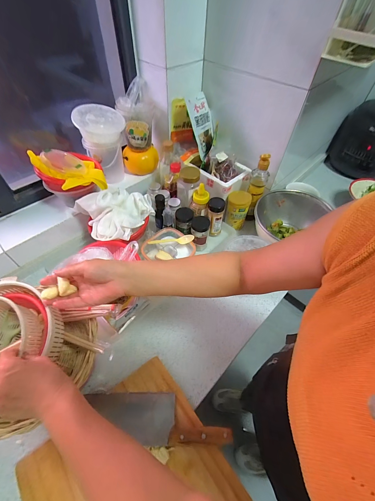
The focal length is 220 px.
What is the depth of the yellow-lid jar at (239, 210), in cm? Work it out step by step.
Edges: (244, 190), (231, 227)
Real size across the view ≈ 13.6 cm
Size in the image = √((244 − 231)² + (227 − 190)²) = 39 px
Distance from the camera = focal length × real size / size in the image = 220 × 13.6 / 39 = 76.7 cm
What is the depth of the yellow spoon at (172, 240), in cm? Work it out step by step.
Edges: (147, 244), (194, 238)
Real size across the view ≈ 13.8 cm
Size in the image = √((194 − 147)² + (244 − 238)²) = 47 px
Distance from the camera = focal length × real size / size in the image = 220 × 13.8 / 47 = 64.6 cm
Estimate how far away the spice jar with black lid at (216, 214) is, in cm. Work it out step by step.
Edges: (217, 197), (212, 236)
Real size across the view ≈ 13.4 cm
Size in the image = √((217 − 212)² + (236 − 197)²) = 39 px
Distance from the camera = focal length × real size / size in the image = 220 × 13.4 / 39 = 75.6 cm
